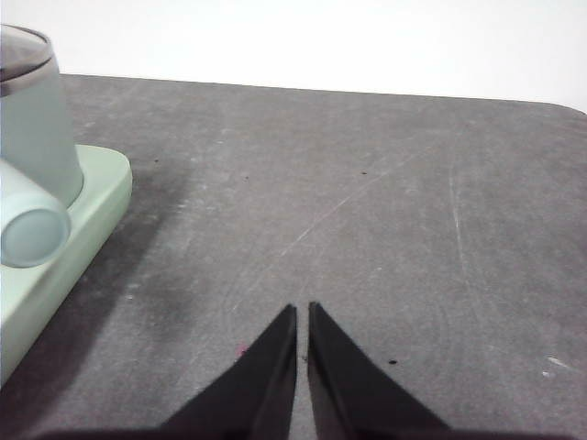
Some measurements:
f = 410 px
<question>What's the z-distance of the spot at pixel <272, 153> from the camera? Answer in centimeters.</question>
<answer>Close to 47.9 cm.</answer>
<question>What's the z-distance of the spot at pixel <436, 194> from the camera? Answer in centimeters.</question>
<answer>Close to 42.0 cm.</answer>
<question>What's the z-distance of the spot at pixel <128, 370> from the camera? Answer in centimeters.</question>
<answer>Close to 23.5 cm.</answer>
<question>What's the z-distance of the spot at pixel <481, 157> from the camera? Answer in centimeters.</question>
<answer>Close to 50.0 cm.</answer>
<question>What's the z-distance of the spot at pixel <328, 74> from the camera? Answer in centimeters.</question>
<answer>Close to 66.8 cm.</answer>
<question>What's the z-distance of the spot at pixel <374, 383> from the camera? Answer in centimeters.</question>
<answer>Close to 7.8 cm.</answer>
